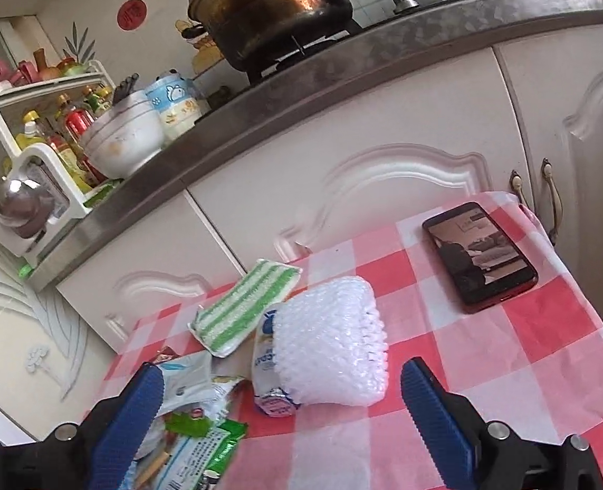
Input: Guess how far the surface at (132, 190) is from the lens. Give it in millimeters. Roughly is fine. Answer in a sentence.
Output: The surface at (132, 190) has a depth from the camera of 372 mm.
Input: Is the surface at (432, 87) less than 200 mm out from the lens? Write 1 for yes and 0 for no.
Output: 0
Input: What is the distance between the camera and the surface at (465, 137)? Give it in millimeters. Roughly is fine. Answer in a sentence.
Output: In camera coordinates, the surface at (465, 137) has a depth of 325 mm.
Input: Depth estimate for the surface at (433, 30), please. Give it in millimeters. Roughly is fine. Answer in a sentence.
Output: The photo places the surface at (433, 30) at a depth of 250 mm.
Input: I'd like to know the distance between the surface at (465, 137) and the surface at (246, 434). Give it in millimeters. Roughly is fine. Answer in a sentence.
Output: As the crow flies, the surface at (465, 137) to the surface at (246, 434) is 373 mm.
